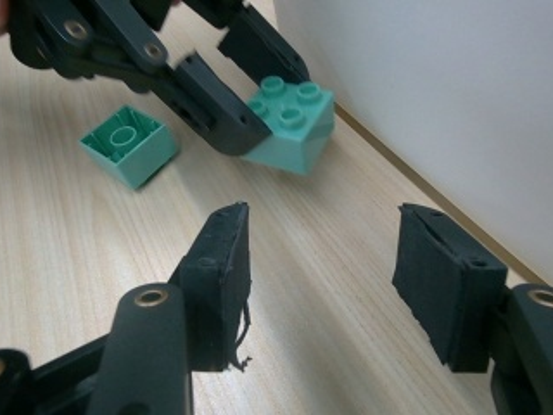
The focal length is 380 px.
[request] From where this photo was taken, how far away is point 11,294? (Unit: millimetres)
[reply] The camera is 168 millimetres from point 11,294.
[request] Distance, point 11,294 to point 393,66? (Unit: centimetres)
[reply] I get 18.7 centimetres.
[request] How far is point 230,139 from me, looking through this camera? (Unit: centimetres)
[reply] That's 14.8 centimetres.
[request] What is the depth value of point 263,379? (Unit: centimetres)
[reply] 13.3 centimetres.
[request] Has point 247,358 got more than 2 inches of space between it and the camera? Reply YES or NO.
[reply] YES
